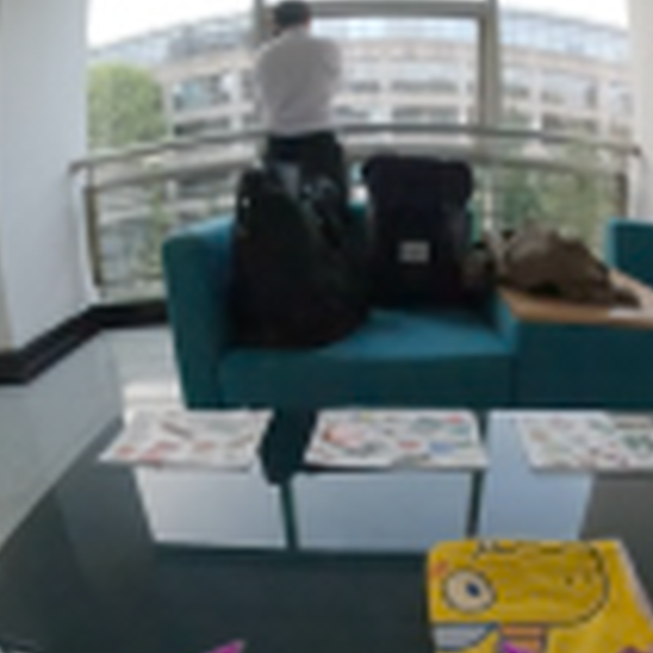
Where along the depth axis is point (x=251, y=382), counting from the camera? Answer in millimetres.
1106
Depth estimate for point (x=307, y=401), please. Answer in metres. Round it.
1.09
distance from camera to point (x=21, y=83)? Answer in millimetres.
2393
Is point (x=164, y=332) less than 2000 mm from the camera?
No
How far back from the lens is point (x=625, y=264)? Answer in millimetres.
1556
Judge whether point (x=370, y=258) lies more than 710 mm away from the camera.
Yes
